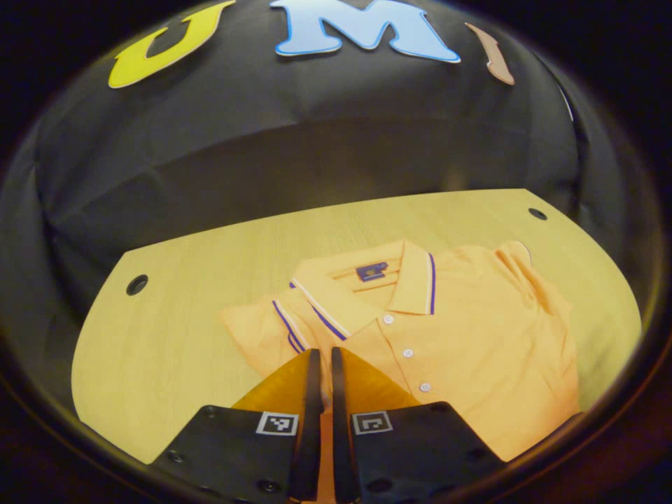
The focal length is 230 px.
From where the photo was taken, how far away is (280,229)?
422 mm

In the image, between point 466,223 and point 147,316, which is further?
point 466,223

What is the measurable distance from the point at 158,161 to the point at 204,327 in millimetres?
363

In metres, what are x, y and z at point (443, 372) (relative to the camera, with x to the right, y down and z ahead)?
(0.106, 0.132, 0.169)

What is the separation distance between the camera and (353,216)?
1.453 feet

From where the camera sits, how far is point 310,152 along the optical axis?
15.39 inches

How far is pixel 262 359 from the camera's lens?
0.193 meters

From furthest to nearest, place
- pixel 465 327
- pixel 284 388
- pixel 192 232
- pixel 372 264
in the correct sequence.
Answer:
pixel 192 232
pixel 372 264
pixel 465 327
pixel 284 388

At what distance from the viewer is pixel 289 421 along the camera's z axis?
5.7 centimetres

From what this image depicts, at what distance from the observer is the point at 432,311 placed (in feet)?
0.756

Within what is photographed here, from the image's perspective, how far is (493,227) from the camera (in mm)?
390

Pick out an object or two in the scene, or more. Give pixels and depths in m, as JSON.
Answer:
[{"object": "orange polo shirt", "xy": [472, 336], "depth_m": 0.198}]

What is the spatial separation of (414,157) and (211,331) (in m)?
0.520

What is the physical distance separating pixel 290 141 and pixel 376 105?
181 mm

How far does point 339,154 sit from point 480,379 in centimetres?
46.2

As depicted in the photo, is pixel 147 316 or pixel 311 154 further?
pixel 311 154

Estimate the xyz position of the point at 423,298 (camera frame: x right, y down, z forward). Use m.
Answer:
(0.103, 0.062, 0.245)

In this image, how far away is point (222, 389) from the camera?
172 millimetres
